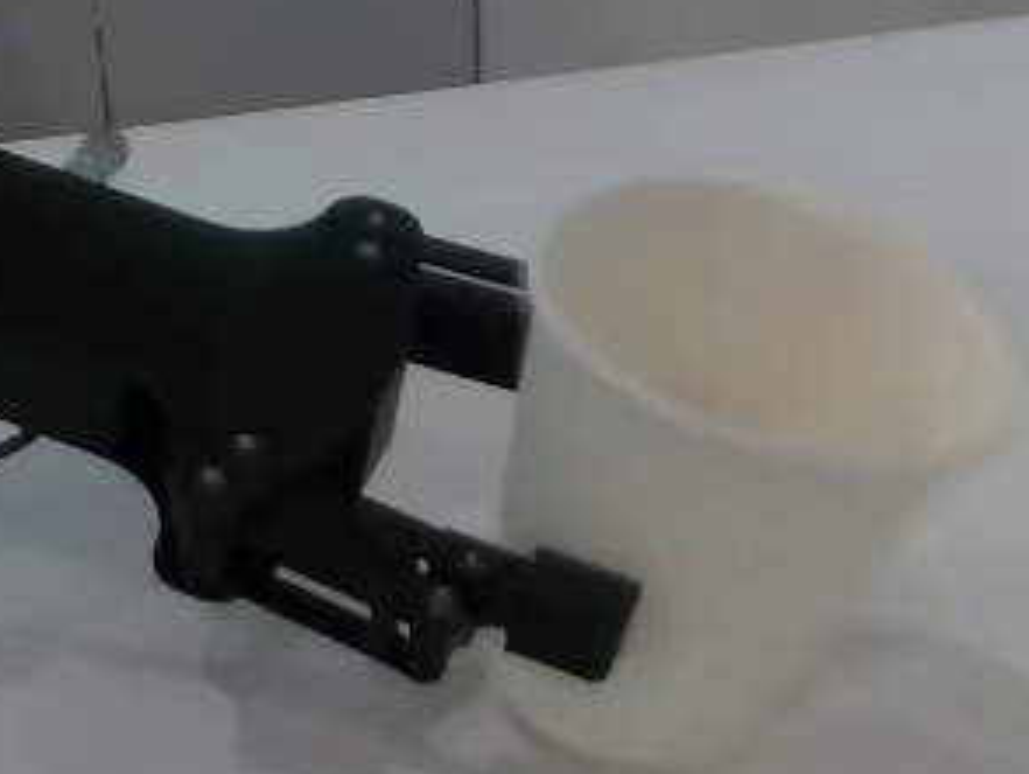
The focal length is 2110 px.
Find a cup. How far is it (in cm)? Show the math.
Pixel: (757, 383)
Edges: (535, 325), (855, 598)
Size in the image = sqrt((855 - 535)^2 + (598 - 325)^2) = 421 px
True size ≈ 6.9 cm
Distance from the camera = focal length * true size / size in the image = 2110 * 6.9 / 421 = 34.6 cm
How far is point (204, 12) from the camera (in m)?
1.774
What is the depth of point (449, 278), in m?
0.357
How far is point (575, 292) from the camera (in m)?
0.353
